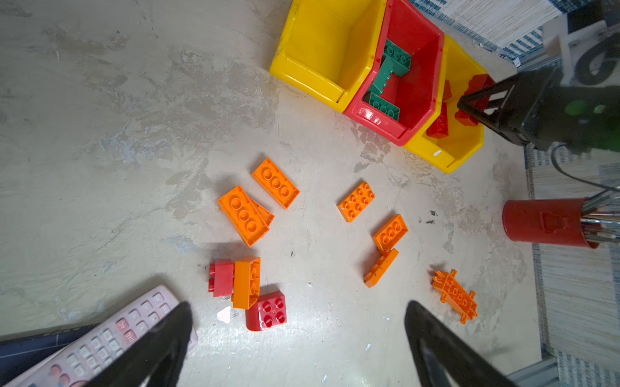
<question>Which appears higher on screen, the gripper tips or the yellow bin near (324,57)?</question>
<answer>The yellow bin near (324,57)</answer>
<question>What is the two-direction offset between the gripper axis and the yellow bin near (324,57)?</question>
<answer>Right 1.9 inches, up 4.2 inches</answer>
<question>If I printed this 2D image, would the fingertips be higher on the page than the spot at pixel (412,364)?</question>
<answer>Yes</answer>
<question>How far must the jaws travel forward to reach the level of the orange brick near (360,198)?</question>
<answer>9.3 inches</answer>
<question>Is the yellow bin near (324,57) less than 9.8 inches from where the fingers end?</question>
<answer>No</answer>
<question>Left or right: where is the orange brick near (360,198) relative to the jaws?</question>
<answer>Right</answer>
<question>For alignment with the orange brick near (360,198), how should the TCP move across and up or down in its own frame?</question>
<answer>Right 4.1 inches, down 3.2 inches</answer>
